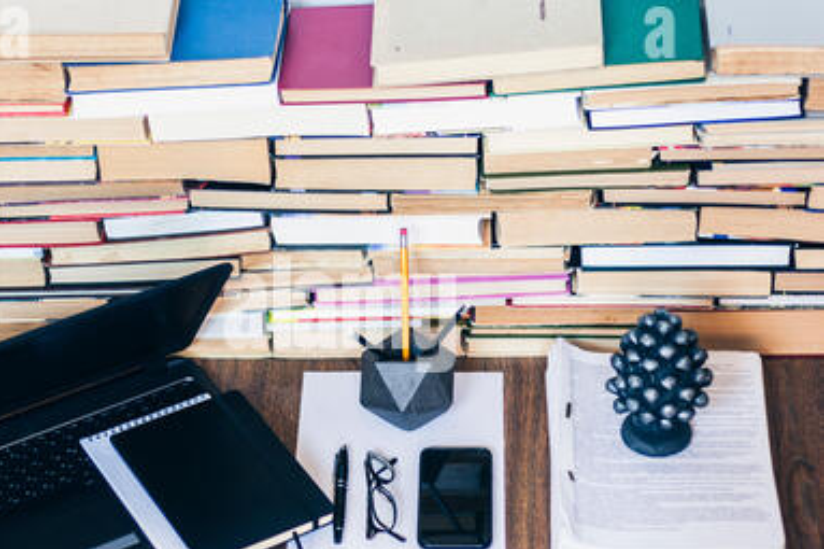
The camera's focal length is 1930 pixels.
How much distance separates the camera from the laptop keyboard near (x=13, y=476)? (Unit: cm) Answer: 190.6 centimetres
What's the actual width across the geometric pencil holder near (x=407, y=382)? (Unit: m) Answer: 0.093 metres
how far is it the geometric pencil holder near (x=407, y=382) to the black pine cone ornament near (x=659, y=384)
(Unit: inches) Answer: 10.1 inches
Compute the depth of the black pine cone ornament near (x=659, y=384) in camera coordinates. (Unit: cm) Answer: 181.7 centimetres
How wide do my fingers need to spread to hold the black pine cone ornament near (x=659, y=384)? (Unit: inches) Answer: 3.7 inches
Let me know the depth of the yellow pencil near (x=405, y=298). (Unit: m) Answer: 1.900 metres
